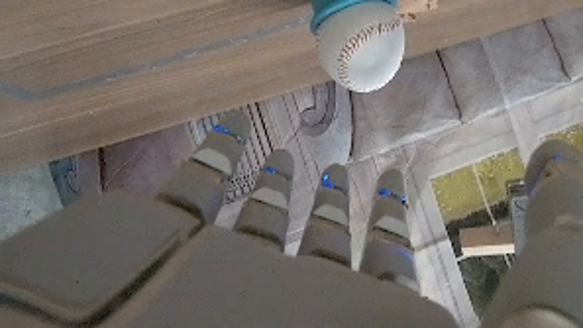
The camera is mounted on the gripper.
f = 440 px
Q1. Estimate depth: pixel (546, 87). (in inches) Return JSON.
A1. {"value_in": 26.0}

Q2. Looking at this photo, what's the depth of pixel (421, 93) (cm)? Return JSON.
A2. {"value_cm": 69.8}

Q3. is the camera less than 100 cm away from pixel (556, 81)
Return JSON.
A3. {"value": true}

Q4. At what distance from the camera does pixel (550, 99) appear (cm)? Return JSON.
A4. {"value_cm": 65.9}

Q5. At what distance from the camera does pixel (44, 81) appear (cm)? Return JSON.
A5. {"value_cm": 44.1}

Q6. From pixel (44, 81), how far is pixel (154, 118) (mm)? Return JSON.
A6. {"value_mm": 215}

